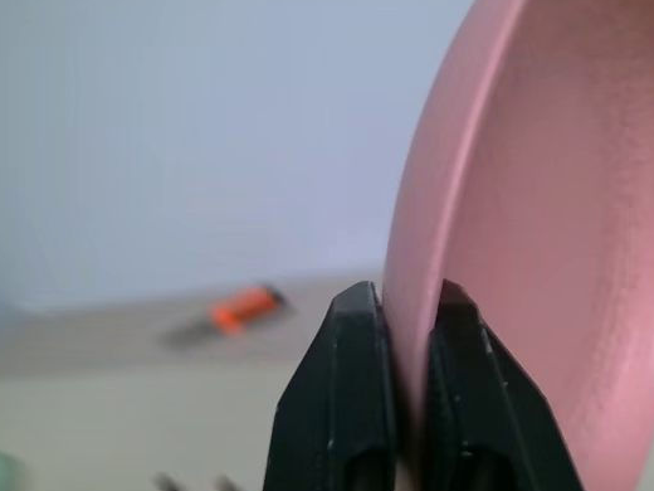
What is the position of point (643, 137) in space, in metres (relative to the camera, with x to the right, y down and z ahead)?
(0.112, -0.038, 0.172)

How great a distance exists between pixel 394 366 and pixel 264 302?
570 millimetres

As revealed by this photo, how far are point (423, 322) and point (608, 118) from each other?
0.439 ft

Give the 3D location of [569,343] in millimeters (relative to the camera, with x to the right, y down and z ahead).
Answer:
(87, 35, 173)

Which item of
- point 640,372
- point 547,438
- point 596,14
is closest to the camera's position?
point 547,438

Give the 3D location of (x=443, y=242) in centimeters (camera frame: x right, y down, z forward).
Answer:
(1.5, 0.0, 6.4)

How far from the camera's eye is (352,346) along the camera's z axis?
68 mm

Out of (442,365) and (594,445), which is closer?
(442,365)

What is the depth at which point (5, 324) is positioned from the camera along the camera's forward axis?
86.4 centimetres

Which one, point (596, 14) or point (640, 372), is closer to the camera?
point (596, 14)

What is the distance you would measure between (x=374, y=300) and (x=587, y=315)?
0.14 meters

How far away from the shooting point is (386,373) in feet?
0.21

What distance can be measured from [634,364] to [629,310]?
0.068 feet

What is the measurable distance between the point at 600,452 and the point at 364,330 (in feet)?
0.48

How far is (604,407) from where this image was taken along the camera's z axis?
177 mm

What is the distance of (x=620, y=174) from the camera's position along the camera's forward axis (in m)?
0.17

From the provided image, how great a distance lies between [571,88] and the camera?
0.15 metres

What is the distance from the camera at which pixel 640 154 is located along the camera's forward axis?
0.17m

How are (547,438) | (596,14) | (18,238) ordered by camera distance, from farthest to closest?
1. (18,238)
2. (596,14)
3. (547,438)

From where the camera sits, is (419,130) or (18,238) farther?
(18,238)

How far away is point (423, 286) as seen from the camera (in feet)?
0.22

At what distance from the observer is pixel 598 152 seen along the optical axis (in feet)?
0.54

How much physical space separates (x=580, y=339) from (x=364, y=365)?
14.4cm
